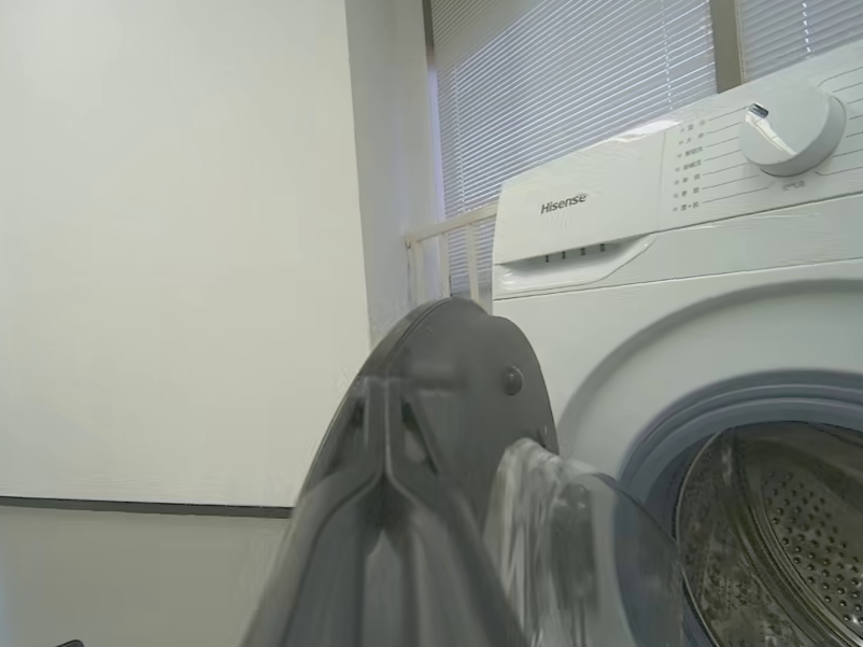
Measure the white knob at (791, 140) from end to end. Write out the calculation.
Real size ≈ 5.0 cm
Edge pixels: (791, 88), (791, 174)
Size in pixels = 174 - 88 = 86 px
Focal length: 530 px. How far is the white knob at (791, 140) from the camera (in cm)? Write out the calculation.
Distance = focal length · real size / size in pixels = 530 · 5.0 / 86 = 30.8 cm
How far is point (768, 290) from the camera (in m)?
0.332
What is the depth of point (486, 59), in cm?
158.4
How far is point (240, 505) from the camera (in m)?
1.741
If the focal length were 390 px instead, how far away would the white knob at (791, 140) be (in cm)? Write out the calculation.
Distance = focal length · real size / size in pixels = 390 · 5.0 / 86 = 22.7 cm
